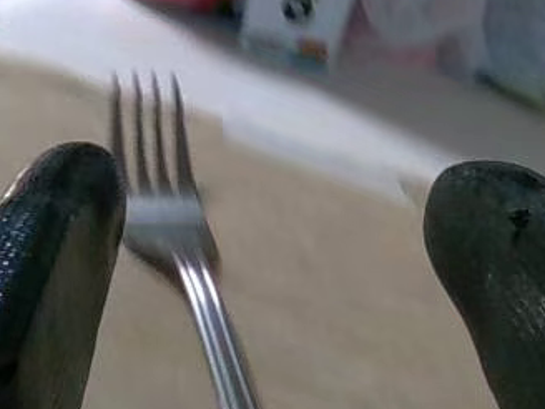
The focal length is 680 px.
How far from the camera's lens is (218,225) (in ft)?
0.625

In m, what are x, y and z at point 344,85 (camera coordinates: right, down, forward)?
(0.032, -0.055, 0.307)

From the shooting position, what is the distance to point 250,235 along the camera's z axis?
0.190 metres

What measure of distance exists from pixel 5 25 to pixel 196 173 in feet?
0.447

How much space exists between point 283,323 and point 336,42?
0.182 m

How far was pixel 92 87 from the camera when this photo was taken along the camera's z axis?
0.244 meters

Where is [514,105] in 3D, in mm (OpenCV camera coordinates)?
(117, -49, 334)

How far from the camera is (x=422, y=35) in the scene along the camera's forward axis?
318 millimetres

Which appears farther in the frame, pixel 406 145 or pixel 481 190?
pixel 406 145

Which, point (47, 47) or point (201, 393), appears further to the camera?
point (47, 47)

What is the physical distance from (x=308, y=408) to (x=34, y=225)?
0.287 ft

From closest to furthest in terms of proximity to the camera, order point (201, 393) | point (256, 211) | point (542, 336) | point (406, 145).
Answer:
point (542, 336), point (201, 393), point (256, 211), point (406, 145)

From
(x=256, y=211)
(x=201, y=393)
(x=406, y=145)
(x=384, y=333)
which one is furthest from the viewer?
(x=406, y=145)

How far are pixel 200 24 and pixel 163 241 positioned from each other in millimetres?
194

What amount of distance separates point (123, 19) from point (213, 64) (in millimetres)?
60

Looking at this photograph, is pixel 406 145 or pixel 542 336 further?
pixel 406 145

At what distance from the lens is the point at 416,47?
326 millimetres

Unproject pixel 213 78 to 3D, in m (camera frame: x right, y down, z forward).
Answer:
(-0.026, -0.054, 0.282)

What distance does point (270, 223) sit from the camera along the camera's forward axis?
7.77 inches

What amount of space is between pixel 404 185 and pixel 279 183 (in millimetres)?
48

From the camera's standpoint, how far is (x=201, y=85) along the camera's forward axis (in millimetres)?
273

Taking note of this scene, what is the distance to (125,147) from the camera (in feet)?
0.686

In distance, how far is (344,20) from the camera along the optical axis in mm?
304
